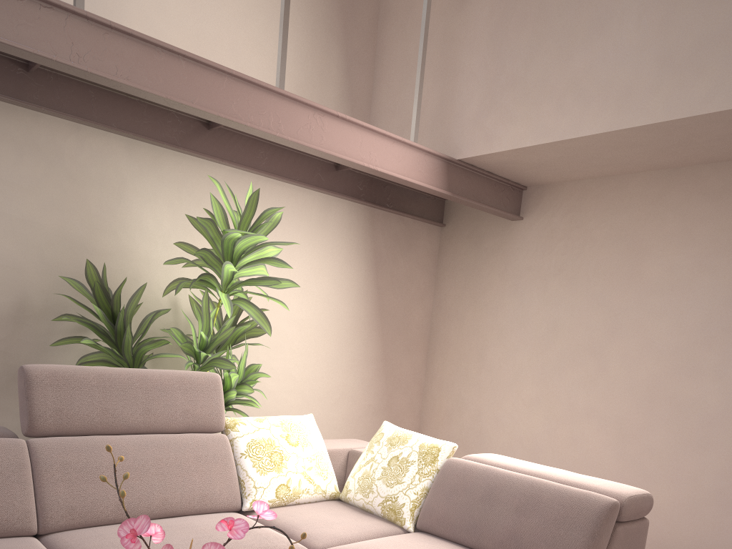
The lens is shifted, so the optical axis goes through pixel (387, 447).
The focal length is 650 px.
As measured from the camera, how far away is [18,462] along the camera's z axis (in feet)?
7.29

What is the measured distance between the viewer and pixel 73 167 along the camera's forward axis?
10.1 ft

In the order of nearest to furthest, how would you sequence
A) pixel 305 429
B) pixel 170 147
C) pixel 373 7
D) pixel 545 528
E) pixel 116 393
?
pixel 545 528
pixel 116 393
pixel 305 429
pixel 170 147
pixel 373 7

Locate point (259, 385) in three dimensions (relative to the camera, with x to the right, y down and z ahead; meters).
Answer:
(-0.79, -0.38, 3.99)

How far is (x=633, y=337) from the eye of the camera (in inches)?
147

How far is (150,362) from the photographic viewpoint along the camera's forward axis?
351cm

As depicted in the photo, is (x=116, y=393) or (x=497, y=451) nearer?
(x=116, y=393)

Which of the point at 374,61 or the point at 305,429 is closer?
the point at 305,429

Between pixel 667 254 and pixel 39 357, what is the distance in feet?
10.9

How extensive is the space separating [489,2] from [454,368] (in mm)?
2208

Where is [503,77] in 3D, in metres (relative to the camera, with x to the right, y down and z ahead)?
(0.63, -2.00, 3.50)

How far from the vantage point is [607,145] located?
3.27 meters

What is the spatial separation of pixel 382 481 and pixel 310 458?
1.20ft

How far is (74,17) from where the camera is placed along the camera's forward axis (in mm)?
2371

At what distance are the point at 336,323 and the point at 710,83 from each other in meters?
2.42

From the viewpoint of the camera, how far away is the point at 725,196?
3339 millimetres

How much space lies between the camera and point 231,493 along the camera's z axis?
2717mm

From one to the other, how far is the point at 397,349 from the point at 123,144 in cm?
219

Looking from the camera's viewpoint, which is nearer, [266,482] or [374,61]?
[266,482]

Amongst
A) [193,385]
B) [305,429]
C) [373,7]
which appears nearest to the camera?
[193,385]

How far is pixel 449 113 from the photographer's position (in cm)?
379

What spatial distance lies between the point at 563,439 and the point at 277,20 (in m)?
3.00

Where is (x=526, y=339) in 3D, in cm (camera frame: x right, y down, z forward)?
(91, -71, 427)
